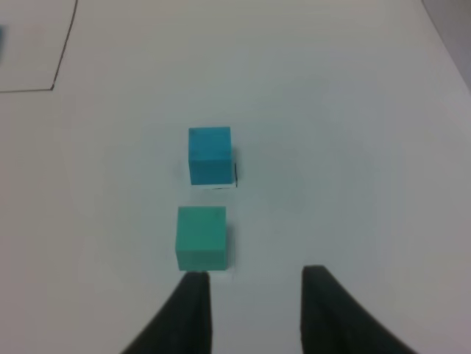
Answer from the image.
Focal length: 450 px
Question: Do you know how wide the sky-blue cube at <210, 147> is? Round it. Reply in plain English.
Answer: I'd estimate 4 cm.

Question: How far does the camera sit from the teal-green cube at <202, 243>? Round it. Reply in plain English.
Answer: 36 cm, roughly.

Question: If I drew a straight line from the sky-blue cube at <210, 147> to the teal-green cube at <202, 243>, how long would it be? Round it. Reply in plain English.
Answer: Roughly 10 cm in a straight line.

